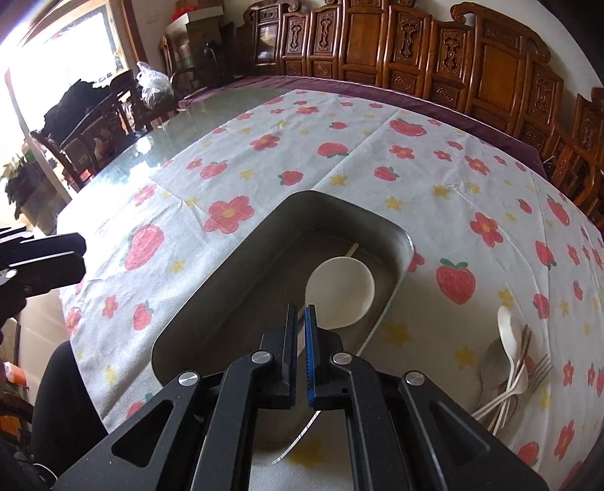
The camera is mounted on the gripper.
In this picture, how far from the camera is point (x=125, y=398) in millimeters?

157

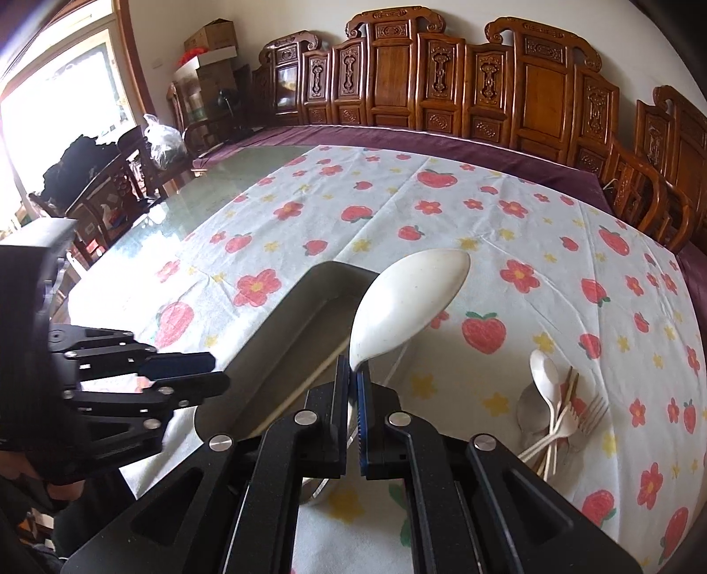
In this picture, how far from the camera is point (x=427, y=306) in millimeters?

99

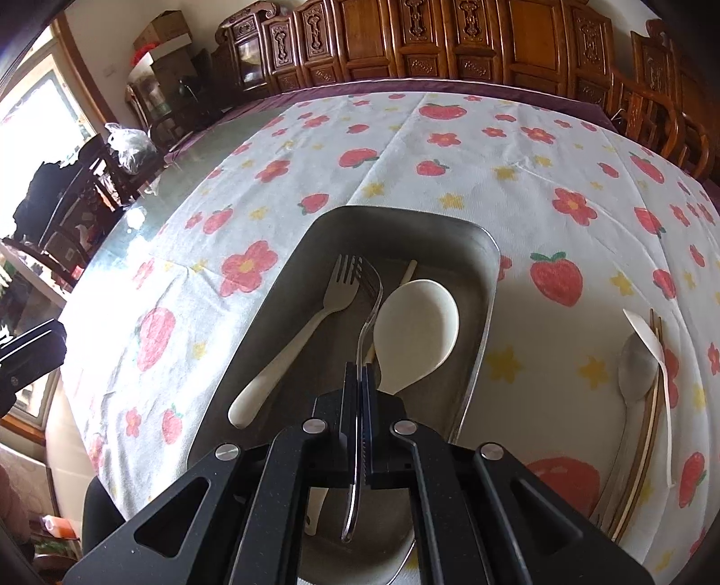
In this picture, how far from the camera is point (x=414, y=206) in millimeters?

247

